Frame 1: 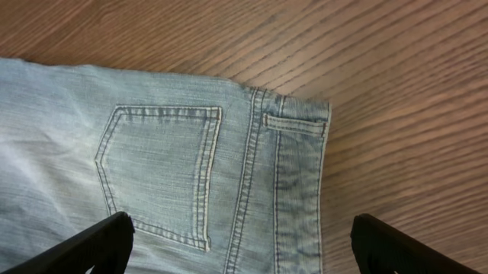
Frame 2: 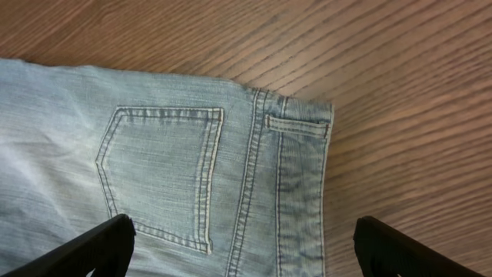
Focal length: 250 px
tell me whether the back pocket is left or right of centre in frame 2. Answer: left
